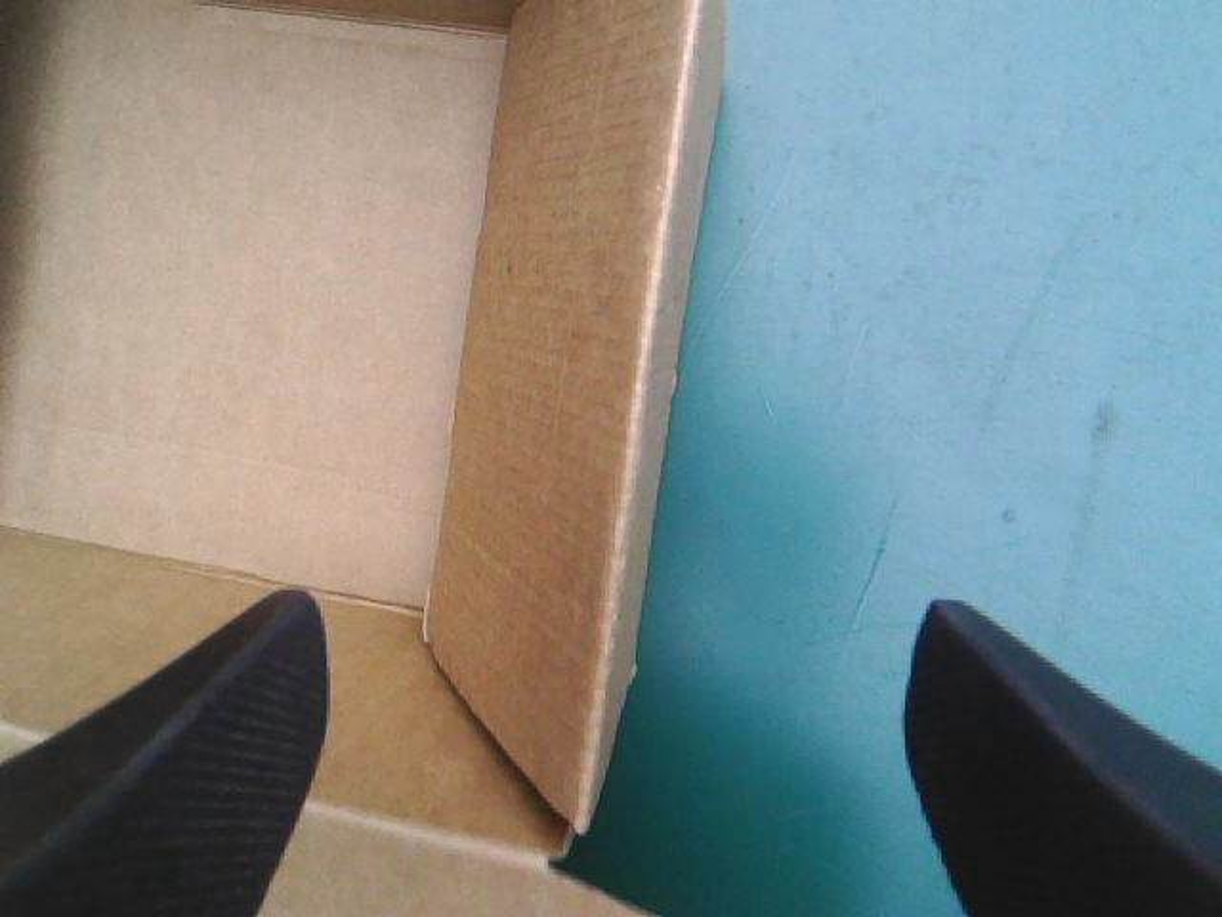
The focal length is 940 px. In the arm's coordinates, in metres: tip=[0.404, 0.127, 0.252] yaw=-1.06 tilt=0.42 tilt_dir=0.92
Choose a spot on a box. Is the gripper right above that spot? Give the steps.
Box: at (346, 258)
Spot straight below the gripper: (704, 533)
Gap right in the picture ≈ -0.114 m
Gap up in the picture ≈ 0.082 m
Picture right, in the arm's axes = (cos(yaw), sin(yaw)) = (cos(-1.06), sin(-1.06)) = (0.489, -0.872)
Picture up, in the arm's axes = (-sin(yaw), cos(yaw)) = (0.872, 0.489)
Move = gap right * picture right + gap up * picture up = -0.114 * (0.489, -0.872) + 0.082 * (0.872, 0.489) = (0.016, 0.140) m
Goal = tip + move = (0.404, 0.127) + (0.016, 0.140) = (0.420, 0.267) m
Length of the move = sqrt(0.016^2 + 0.140^2) = 0.141 m
Lined up (within 0.02 m)? 0.141 >= 0.02, so no
